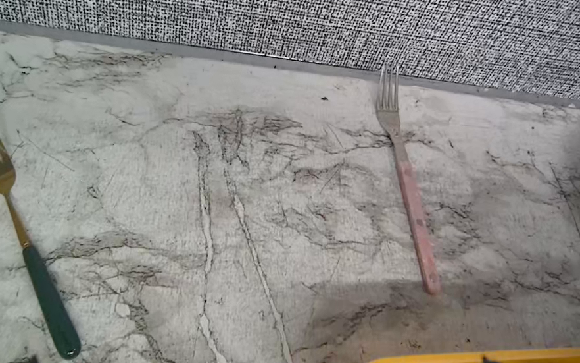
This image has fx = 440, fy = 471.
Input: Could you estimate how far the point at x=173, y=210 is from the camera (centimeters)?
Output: 36.3
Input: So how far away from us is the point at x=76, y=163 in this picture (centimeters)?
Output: 35.5
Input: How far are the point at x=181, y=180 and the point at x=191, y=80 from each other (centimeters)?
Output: 10.1
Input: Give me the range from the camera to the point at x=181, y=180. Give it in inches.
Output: 14.8
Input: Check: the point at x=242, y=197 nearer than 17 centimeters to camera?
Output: no
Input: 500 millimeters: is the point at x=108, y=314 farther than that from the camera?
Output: no
